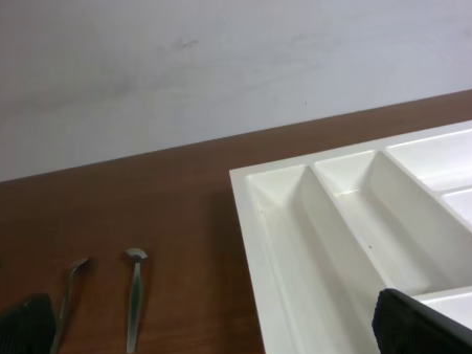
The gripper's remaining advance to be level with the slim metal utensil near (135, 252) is 0.248 m.
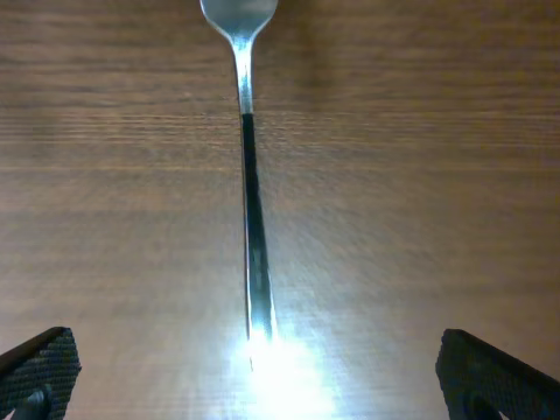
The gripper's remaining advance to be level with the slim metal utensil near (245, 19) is 0.062 m.
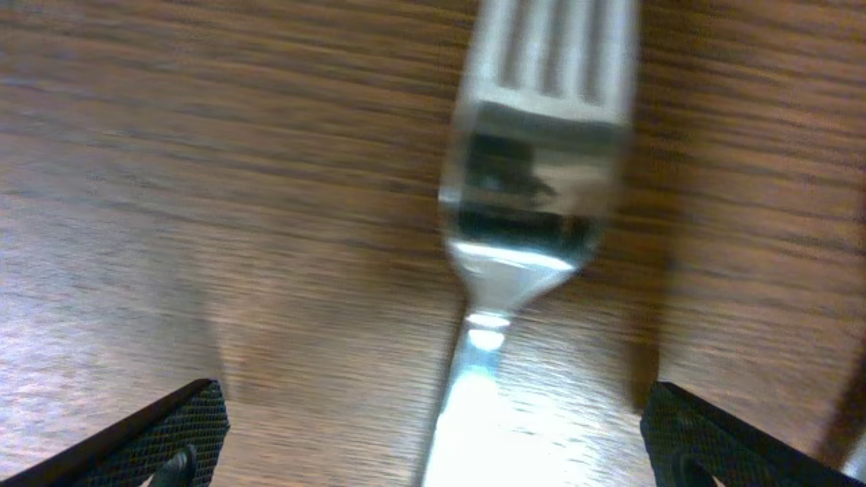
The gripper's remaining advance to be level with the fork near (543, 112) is 0.007 m.
